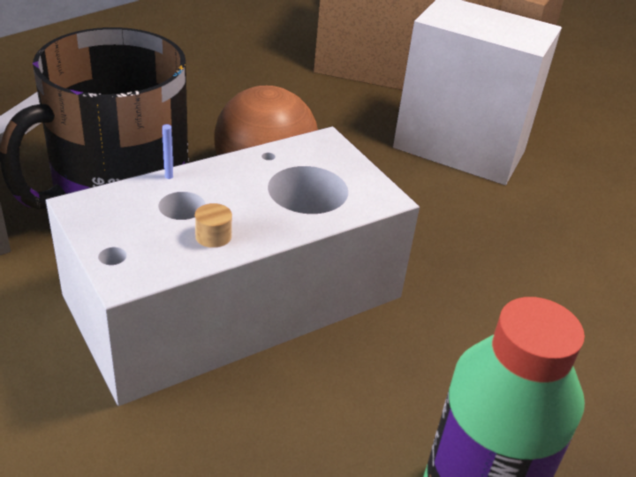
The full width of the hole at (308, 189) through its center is 4.2cm.
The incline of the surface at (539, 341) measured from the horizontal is 0 degrees.
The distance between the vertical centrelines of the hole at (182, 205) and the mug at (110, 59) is 10.3cm.
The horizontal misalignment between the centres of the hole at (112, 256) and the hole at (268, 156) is 11.1cm.
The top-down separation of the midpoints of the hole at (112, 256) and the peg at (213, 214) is 4.8cm.
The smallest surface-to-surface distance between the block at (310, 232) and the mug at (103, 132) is 2.9cm.
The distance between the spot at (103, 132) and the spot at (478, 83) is 24.0cm.
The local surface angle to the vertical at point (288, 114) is 54 degrees.
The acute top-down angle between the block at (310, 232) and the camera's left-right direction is 31 degrees.
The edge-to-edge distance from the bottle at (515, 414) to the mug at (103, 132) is 21.6cm.
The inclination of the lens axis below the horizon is 40 degrees.
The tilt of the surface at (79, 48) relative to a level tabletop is 90 degrees.
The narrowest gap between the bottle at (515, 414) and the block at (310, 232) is 9.6cm.
